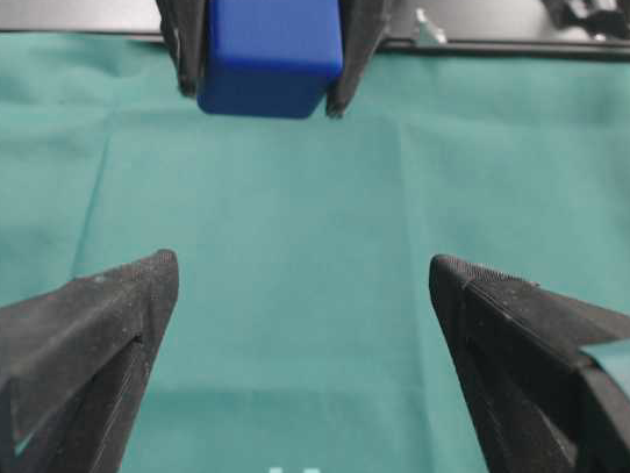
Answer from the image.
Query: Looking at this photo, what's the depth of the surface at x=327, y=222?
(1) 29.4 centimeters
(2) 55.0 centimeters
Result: 2
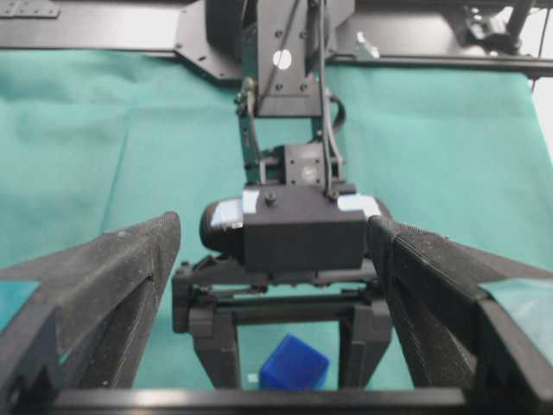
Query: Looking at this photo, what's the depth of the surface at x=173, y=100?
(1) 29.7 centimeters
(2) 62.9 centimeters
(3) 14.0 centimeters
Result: 2
